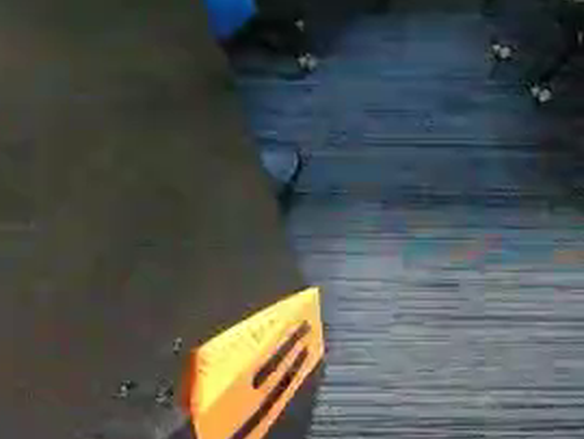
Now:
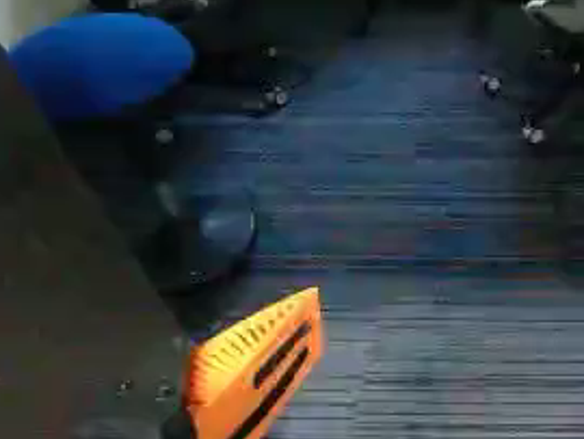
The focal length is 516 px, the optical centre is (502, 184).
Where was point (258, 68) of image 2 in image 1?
[290, 37]
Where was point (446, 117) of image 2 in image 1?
[461, 81]
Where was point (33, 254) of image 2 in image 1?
[199, 97]
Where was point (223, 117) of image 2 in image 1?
[260, 79]
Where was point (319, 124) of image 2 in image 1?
[346, 85]
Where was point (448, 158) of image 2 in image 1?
[464, 114]
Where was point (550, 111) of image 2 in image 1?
[556, 73]
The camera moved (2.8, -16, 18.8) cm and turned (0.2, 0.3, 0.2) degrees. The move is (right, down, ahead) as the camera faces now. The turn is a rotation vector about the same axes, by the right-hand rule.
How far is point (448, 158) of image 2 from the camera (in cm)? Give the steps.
Match in image 1: (464, 114)
Lens distortion: small
With the camera's turn undone = (464, 114) rotated by (-0.2, -0.3, -0.2) degrees = (461, 116)
Shift in y = 116 - 158 = -42 px
Pixels from centre = 116 - 184 = -68 px
Depth = (focal length * move down - pixels from centre * move ahead) / shift = (516 * (-16) - (-68) * 18.8) / (-42) = (-8256 - (-1278.4)) / (-42) = -6977.6 / (-42) = 166.1 cm
